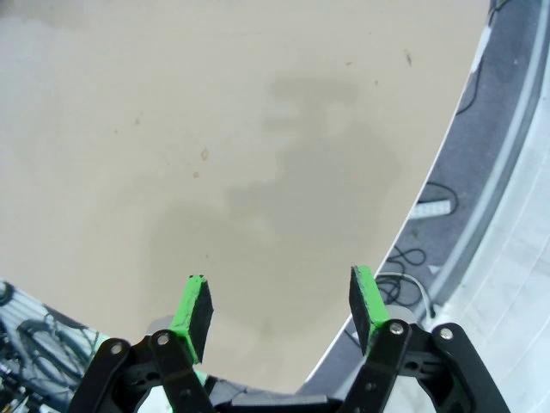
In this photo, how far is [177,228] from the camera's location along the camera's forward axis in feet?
1.04

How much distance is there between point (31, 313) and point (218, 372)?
490 mm

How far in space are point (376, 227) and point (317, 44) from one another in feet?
0.65

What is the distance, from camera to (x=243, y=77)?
0.27 meters

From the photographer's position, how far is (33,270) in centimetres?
33.5

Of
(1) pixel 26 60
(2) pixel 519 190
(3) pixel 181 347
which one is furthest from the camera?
(2) pixel 519 190

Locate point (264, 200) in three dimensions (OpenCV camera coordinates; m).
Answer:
(-0.011, -0.012, 0.310)

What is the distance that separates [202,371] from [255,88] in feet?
1.20

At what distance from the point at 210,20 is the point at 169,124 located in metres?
0.11

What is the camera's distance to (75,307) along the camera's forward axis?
13.93 inches

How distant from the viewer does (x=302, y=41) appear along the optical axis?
0.26 m

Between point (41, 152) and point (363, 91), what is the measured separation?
0.36 m

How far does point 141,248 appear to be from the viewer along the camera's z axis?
32.5cm

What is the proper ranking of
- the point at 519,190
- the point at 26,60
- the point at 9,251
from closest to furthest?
the point at 26,60
the point at 9,251
the point at 519,190

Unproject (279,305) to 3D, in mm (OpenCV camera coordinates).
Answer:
(5, 107, 352)

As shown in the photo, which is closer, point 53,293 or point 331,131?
point 331,131

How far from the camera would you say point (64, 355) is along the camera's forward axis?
54.8cm

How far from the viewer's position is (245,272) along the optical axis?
337mm

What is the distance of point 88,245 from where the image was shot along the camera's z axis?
32.4 cm

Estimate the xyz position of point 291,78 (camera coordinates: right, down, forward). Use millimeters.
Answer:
(15, -124, 272)

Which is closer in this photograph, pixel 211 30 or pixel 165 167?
pixel 211 30

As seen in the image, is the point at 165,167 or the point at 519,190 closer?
the point at 165,167

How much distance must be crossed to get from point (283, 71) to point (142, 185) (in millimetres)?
181
